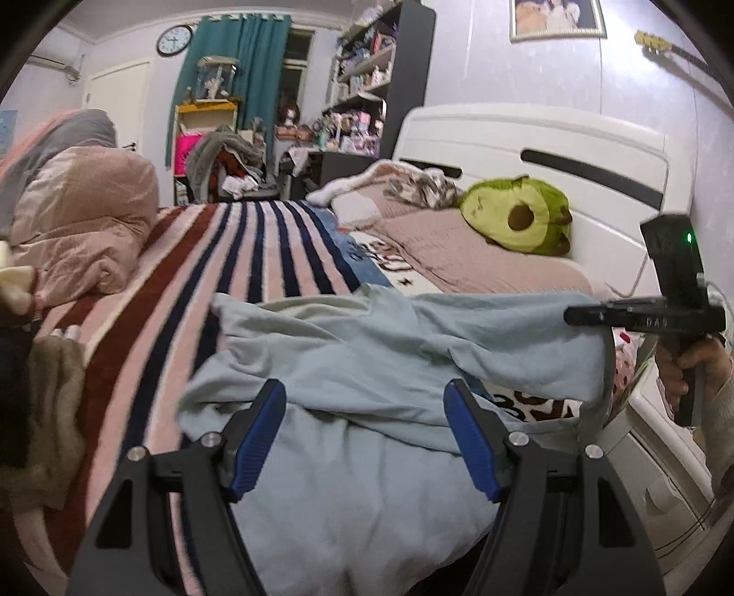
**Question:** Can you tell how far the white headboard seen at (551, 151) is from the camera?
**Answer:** 665 mm

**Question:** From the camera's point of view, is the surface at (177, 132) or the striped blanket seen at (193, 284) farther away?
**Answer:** The surface at (177, 132)

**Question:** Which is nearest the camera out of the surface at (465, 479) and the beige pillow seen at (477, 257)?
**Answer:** The surface at (465, 479)

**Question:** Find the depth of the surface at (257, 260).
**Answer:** 639 mm

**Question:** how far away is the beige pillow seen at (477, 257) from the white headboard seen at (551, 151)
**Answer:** 523 mm

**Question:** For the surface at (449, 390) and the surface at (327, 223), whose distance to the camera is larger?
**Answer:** The surface at (327, 223)

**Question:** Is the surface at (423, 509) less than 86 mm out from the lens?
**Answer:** No

